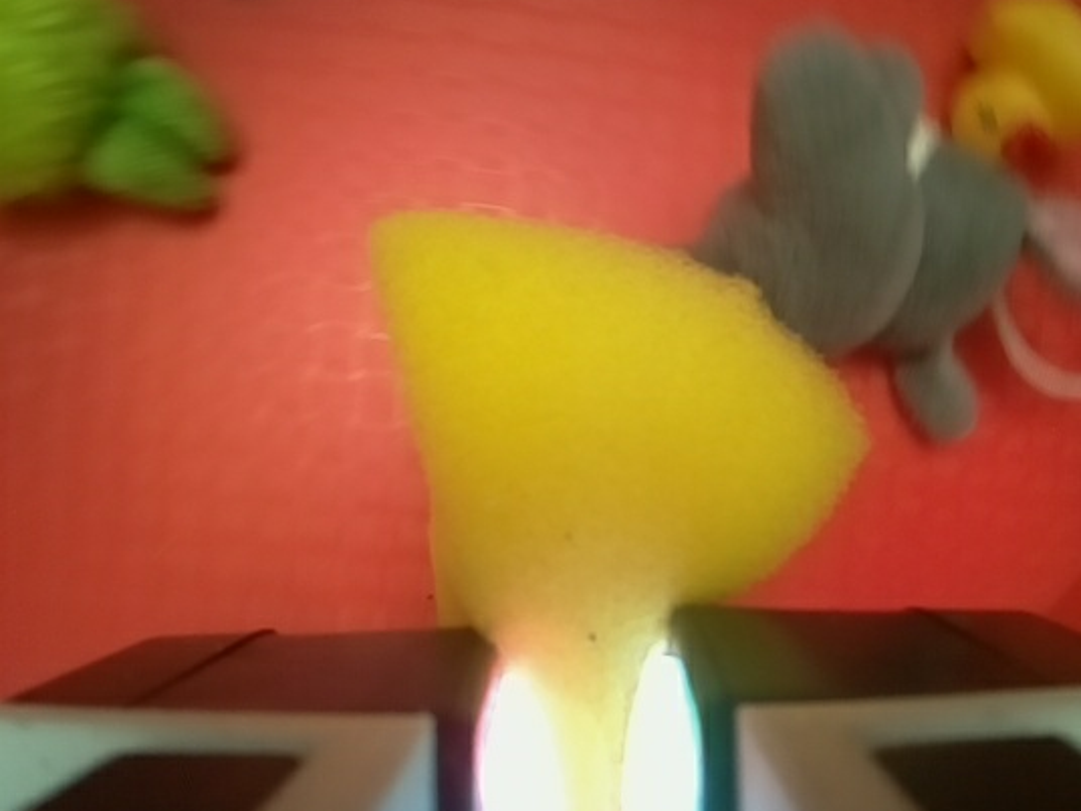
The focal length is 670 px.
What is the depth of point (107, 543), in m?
0.120
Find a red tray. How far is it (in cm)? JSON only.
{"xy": [182, 446], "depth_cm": 12.0}
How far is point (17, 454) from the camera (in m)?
0.118
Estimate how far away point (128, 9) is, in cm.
11.6
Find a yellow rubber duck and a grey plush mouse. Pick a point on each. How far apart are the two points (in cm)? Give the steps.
Yellow rubber duck: pixel (1037, 93), depth ≈ 11.9 cm
Grey plush mouse: pixel (876, 235), depth ≈ 8.8 cm
Gap across the image ≈ 6.2 cm
Depth gap = 11.9 - 8.8 = 3.1 cm
Straight-line distance = sqrt(gap across the image^2 + depth gap^2) = sqrt(6.2^2 + 3.1^2) = 6.9 cm
